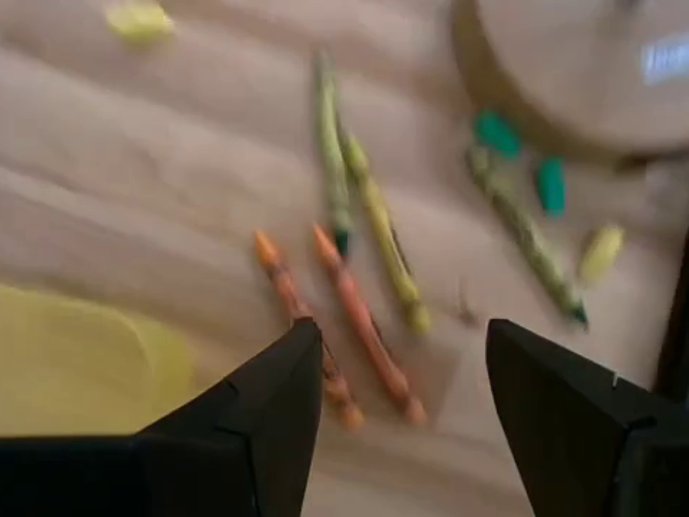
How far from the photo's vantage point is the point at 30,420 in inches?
7.60

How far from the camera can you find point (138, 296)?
201 millimetres

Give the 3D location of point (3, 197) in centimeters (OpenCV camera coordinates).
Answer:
(-14.5, -2.6, 20.5)

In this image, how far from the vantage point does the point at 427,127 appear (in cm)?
21.1

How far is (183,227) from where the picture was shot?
205mm

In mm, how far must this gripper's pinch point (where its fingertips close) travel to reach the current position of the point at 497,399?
23

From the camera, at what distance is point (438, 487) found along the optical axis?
0.633 ft

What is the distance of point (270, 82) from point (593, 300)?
0.18m

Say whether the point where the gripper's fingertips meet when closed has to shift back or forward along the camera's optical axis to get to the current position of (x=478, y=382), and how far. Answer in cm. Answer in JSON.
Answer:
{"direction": "forward", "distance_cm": 9.0}

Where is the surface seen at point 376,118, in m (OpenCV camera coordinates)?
(0.015, -0.064, 0.212)

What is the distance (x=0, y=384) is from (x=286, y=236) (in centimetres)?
13.0

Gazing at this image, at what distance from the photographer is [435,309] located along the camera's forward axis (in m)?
0.20

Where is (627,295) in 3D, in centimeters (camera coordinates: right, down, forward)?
(12.9, 1.7, 20.4)

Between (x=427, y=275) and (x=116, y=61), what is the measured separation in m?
0.17

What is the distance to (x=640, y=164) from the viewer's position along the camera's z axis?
0.692 ft

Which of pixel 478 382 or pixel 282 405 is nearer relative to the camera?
pixel 282 405

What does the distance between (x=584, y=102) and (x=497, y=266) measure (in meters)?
0.07

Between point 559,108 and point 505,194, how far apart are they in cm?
4.1

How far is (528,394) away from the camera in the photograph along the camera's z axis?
82mm

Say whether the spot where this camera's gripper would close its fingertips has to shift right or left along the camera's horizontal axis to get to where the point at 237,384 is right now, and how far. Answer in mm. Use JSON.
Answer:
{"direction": "left", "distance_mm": 32}

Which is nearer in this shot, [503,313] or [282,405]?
[282,405]

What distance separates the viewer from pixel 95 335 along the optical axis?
19.8 cm

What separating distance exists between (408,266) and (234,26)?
0.448ft

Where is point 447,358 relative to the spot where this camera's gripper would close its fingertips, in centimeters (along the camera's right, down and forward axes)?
(2.8, 2.5, 9.1)
